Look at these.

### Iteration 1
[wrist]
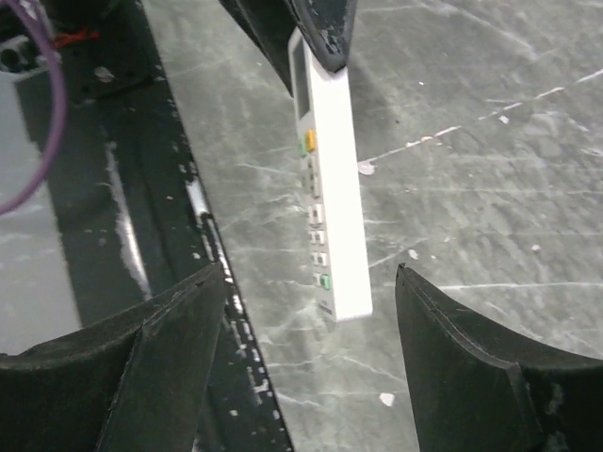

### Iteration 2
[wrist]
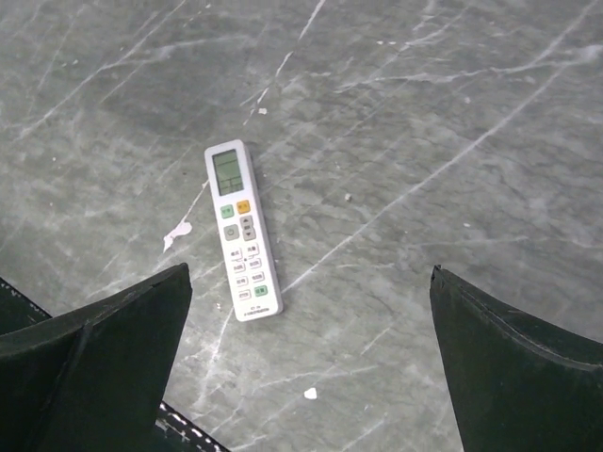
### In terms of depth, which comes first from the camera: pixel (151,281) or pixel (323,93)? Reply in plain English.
Looks like pixel (151,281).

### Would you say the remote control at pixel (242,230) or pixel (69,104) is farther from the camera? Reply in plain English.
It's pixel (69,104).

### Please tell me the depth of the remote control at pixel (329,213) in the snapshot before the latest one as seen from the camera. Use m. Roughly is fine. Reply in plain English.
Depth: 0.19 metres.

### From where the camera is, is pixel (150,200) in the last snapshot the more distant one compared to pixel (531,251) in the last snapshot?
Yes.

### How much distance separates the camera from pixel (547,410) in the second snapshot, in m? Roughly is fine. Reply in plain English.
Approximately 0.07 metres.

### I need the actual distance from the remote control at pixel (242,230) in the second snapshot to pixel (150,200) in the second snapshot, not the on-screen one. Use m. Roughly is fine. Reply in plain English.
Estimated: 0.10 metres.

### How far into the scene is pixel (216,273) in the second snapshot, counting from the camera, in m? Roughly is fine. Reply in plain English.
The camera is 0.35 metres from pixel (216,273) in the second snapshot.

